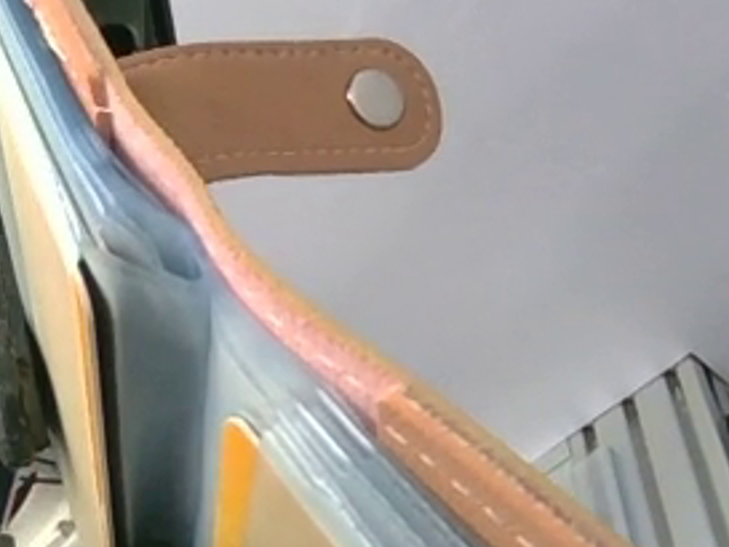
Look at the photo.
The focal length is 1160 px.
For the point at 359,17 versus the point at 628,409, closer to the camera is the point at 359,17.
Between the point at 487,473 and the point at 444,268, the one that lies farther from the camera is the point at 444,268.
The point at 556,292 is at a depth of 0.706 m.
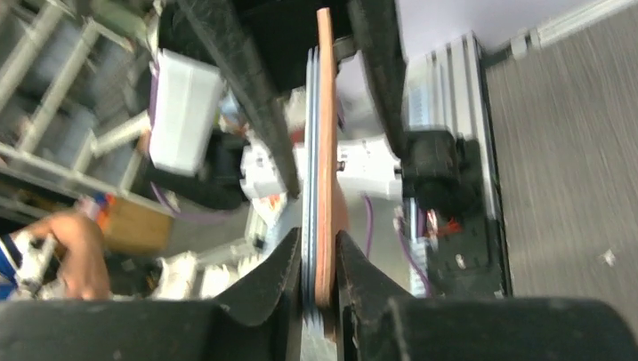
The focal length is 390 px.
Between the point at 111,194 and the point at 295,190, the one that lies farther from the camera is the point at 111,194.
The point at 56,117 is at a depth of 3.389 m.
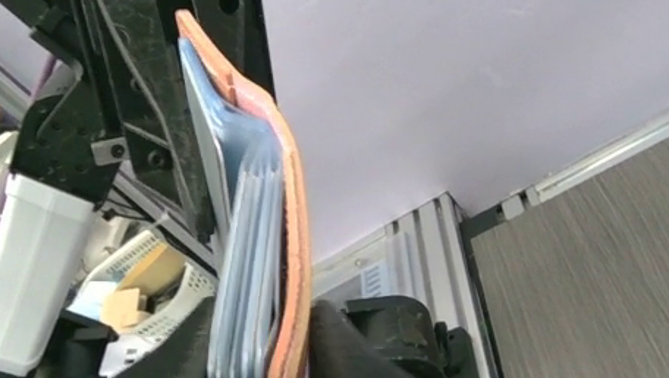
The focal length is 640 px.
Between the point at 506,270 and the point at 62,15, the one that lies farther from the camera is the point at 506,270.
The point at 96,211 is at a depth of 0.370 m.
